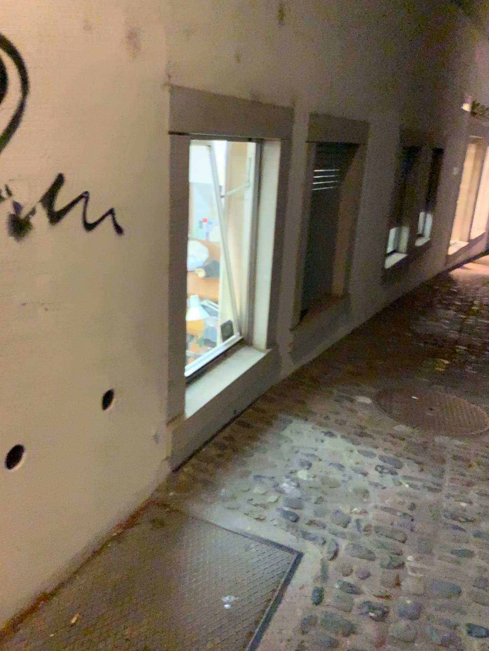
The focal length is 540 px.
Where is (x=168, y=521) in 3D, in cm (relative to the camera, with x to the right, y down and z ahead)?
(-28, 77, 205)

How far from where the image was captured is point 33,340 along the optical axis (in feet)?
4.89

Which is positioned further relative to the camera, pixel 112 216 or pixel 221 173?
pixel 221 173

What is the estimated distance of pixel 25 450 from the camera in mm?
1528

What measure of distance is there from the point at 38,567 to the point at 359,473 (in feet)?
4.85

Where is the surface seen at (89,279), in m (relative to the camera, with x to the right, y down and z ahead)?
(-0.47, -0.12, 1.67)

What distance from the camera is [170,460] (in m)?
2.37

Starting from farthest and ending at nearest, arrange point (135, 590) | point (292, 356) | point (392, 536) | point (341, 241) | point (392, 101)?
point (392, 101), point (341, 241), point (292, 356), point (392, 536), point (135, 590)

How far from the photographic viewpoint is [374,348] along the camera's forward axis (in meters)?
4.42

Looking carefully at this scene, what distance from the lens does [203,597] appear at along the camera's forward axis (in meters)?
1.69

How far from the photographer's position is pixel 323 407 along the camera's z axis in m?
3.25

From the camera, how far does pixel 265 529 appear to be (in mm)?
2074

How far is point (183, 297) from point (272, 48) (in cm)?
130

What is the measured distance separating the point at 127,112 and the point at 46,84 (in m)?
0.36

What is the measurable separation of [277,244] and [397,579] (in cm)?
190

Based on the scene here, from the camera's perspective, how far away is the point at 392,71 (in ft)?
15.0

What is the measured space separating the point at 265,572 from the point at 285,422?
120 centimetres

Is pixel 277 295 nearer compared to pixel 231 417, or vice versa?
pixel 231 417

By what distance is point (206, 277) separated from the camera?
319 cm

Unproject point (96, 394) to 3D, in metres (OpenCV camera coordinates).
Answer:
(-0.49, 0.25, 1.81)

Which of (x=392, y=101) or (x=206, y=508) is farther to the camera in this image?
(x=392, y=101)

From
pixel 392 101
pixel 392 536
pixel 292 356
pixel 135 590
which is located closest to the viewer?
pixel 135 590

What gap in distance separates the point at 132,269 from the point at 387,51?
11.5 ft
